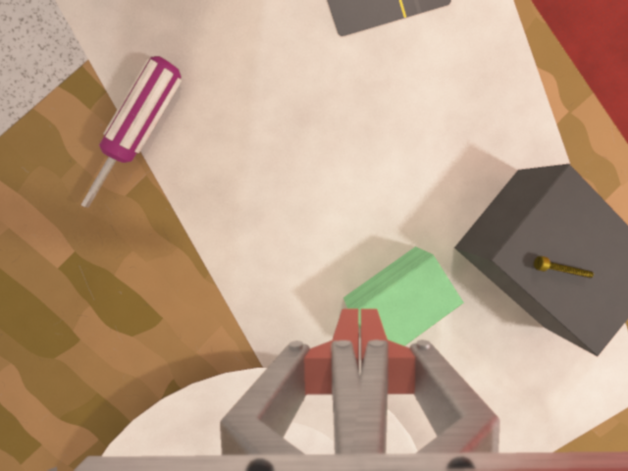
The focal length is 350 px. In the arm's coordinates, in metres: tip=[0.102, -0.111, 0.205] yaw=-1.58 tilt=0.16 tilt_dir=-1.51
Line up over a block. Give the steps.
Block: at (407, 295)
Spot straight below the gripper: (336, 271)
Gap right in the picture ≈ 0.042 m
Gap up in the picture ≈ -0.010 m
Picture right, in the arm's axes = (cos(yaw), sin(yaw)) = (cos(-1.58), sin(-1.58)) = (-0.009, -1.000)
Picture up, in the arm's axes = (-sin(yaw), cos(yaw)) = (1.000, -0.009)
Move = gap right · picture right + gap up · picture up = 0.042 · (-0.009, -1.000) + (-0.010) · (1.000, -0.009) = (-0.010, -0.042) m
New position = tip + move = (0.102, -0.111) + (-0.010, -0.042) = (0.092, -0.153) m
Length of the move = √((-0.010)² + (-0.042)²) = 0.043 m
Lined up before moving (within 0.02 m)? 0.043 ≥ 0.02, so no
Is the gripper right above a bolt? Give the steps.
Bolt: at (545, 264)
Spot straight below the gripper: (336, 271)
Gap right in the picture ≈ 0.121 m
Gap up in the picture ≈ 0.013 m
Picture right, in the arm's axes = (cos(yaw), sin(yaw)) = (cos(-1.58), sin(-1.58)) = (-0.009, -1.000)
Picture up, in the arm's axes = (-sin(yaw), cos(yaw)) = (1.000, -0.009)
Move = gap right · picture right + gap up · picture up = 0.121 · (-0.009, -1.000) + 0.013 · (1.000, -0.009) = (0.012, -0.121) m
New position = tip + move = (0.102, -0.111) + (0.012, -0.121) = (0.114, -0.232) m
Length of the move = √(0.012² + (-0.121)²) = 0.122 m
Lined up (within 0.02 m)? 0.122 ≥ 0.02, so no
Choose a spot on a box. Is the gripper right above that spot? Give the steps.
Box: at (567, 237)
Spot straight below the gripper: (336, 271)
Gap right in the picture ≈ 0.144 m
Gap up in the picture ≈ 0.027 m
Picture right, in the arm's axes = (cos(yaw), sin(yaw)) = (cos(-1.58), sin(-1.58)) = (-0.009, -1.000)
Picture up, in the arm's axes = (-sin(yaw), cos(yaw)) = (1.000, -0.009)
Move = gap right · picture right + gap up · picture up = 0.144 · (-0.009, -1.000) + 0.027 · (1.000, -0.009) = (0.026, -0.144) m
New position = tip + move = (0.102, -0.111) + (0.026, -0.144) = (0.128, -0.255) m
Length of the move = √(0.026² + (-0.144)²) = 0.146 m
Lined up (within 0.02 m)? 0.146 ≥ 0.02, so no
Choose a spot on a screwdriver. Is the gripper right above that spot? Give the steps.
Screwdriver: at (136, 117)
Spot straight below the gripper: (336, 271)
Gap right in the picture ≈ -0.120 m
Gap up in the picture ≈ 0.103 m
Picture right, in the arm's axes = (cos(yaw), sin(yaw)) = (cos(-1.58), sin(-1.58)) = (-0.009, -1.000)
Picture up, in the arm's axes = (-sin(yaw), cos(yaw)) = (1.000, -0.009)
Move = gap right · picture right + gap up · picture up = -0.120 · (-0.009, -1.000) + 0.103 · (1.000, -0.009) = (0.104, 0.119) m
New position = tip + move = (0.102, -0.111) + (0.104, 0.119) = (0.206, 0.008) m
Length of the move = √(0.104² + 0.119²) = 0.158 m
Lined up (within 0.02 m)? 0.158 ≥ 0.02, so no
